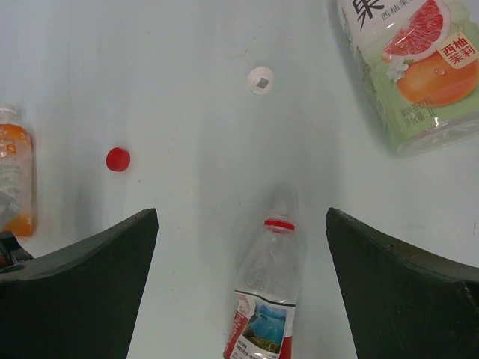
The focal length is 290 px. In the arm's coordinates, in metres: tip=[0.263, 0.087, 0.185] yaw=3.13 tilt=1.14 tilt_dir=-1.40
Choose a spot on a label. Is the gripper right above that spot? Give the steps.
Label: pixel (262, 332)
Where the gripper would land: (301, 229)
Offset right in the image ~ -0.026 m
Offset up in the image ~ -0.087 m
Image right, in the arm's axes = (cos(yaw), sin(yaw)) = (cos(3.13), sin(3.13)) = (-1.000, 0.012)
Image up, in the arm's axes = (-sin(yaw), cos(yaw)) = (-0.012, -1.000)
Move = offset right * image right + offset up * image up = -0.026 * (-1.000, 0.012) + (-0.087) * (-0.012, -1.000) = (0.027, 0.087) m
Target = tip + move = (0.263, 0.087) + (0.027, 0.087) = (0.290, 0.174) m
Length of the move = sqrt(0.027**2 + 0.087**2) = 0.091 m
Lined up (within 0.02 m)? 0.091 >= 0.02, so no
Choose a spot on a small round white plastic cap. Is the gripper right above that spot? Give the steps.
Small round white plastic cap: pixel (260, 78)
Where the gripper would land: (301, 229)
Offset right in the image ~ -0.040 m
Offset up in the image ~ 0.178 m
Image right, in the arm's axes = (cos(yaw), sin(yaw)) = (cos(3.13), sin(3.13)) = (-1.000, 0.012)
Image up, in the arm's axes = (-sin(yaw), cos(yaw)) = (-0.012, -1.000)
Move = offset right * image right + offset up * image up = -0.040 * (-1.000, 0.012) + 0.178 * (-0.012, -1.000) = (0.038, -0.178) m
Target = tip + move = (0.263, 0.087) + (0.038, -0.178) = (0.301, -0.091) m
Length of the move = sqrt(0.038**2 + (-0.178)**2) = 0.182 m
Lined up (within 0.02 m)? 0.182 >= 0.02, so no
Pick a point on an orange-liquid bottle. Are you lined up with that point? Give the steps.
Orange-liquid bottle: pixel (16, 140)
Where the gripper would land: (301, 229)
Offset right in the image ~ -0.412 m
Offset up in the image ~ 0.137 m
Image right, in the arm's axes = (cos(yaw), sin(yaw)) = (cos(3.13), sin(3.13)) = (-1.000, 0.012)
Image up, in the arm's axes = (-sin(yaw), cos(yaw)) = (-0.012, -1.000)
Move = offset right * image right + offset up * image up = -0.412 * (-1.000, 0.012) + 0.137 * (-0.012, -1.000) = (0.410, -0.142) m
Target = tip + move = (0.263, 0.087) + (0.410, -0.142) = (0.673, -0.055) m
Length of the move = sqrt(0.410**2 + (-0.142)**2) = 0.434 m
Lined up (within 0.02 m)? 0.434 >= 0.02, so no
